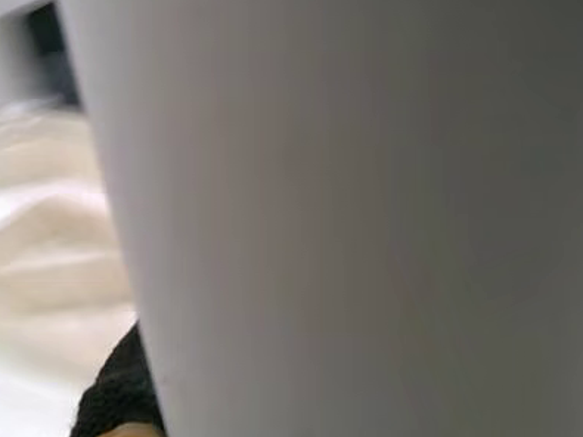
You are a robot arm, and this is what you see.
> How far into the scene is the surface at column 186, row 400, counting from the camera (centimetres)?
6.1 cm
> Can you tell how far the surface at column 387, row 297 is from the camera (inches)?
1.9 in
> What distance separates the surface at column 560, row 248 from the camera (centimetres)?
4.6 cm
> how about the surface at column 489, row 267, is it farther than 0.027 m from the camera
Yes
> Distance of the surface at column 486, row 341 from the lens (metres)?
0.050 m
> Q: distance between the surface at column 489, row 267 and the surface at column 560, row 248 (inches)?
0.2 in
